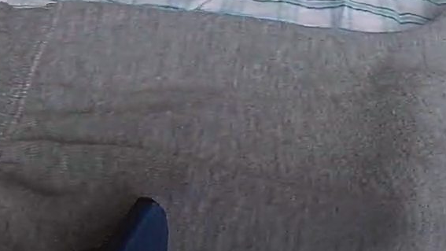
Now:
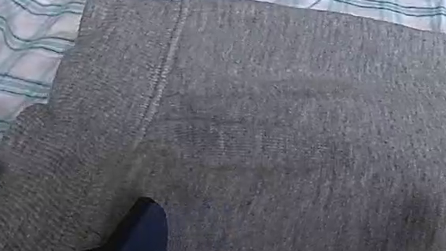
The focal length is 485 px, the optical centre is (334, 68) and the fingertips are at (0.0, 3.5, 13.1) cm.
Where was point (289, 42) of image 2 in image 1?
[158, 49]
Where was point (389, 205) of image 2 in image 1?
[230, 232]
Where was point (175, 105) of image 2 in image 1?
[31, 124]
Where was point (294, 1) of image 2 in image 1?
out of view
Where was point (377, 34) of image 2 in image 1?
[257, 34]
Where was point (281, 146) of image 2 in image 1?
[121, 168]
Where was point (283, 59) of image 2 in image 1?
[151, 67]
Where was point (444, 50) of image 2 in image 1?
[334, 48]
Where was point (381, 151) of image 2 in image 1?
[232, 169]
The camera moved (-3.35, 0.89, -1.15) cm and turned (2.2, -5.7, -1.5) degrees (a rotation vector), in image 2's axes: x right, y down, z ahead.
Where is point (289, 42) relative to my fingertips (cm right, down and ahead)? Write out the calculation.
Match in image 1: (158, 49)
Lens distortion: too large to triangulate
Depth ≈ 20.8 cm
Right of the camera = (x - centre x) * depth / focal length = (289 - 334) * 20.8 / 485 = -1.9 cm
Down from the camera = (y - centre y) * depth / focal length = (42 - 68) * 20.8 / 485 = -1.1 cm
Offset = (right, down, depth) - fingertips = (-1.9, -1.1, 20.8) - (0.0, 3.5, 13.1) = (-1.9, -4.6, 7.7) cm
Is that point where the fingertips would close? no
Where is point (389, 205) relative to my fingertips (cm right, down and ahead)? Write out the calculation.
Match in image 1: (230, 232)
Lens distortion: significant, but it mostly cancels in the depth
Corrected for the turn = (230, 232) rotated by (-2.2, 5.7, 1.5) degrees = (274, 248)
Shift in x = 274 - 389 = -115 px
Pixels from centre = 274 - 334 = -60 px
Depth = (focal length * move right - pixels from centre * move ahead) / shift = (485 * (-3.35) - (-60) * (-1.15)) / (-115) = (-1624.75 - 69) / (-115) = -1693.75 / (-115) = 14.7 cm
Right of the camera ≈ 1.7 cm
Down from the camera ≈ 4.3 cm
Offset = (right, down, depth) - fingertips = (1.7, 4.3, 14.7) - (0.0, 3.5, 13.1) = (1.7, 0.8, 1.6) cm
Is that point where the fingertips would close? maybe
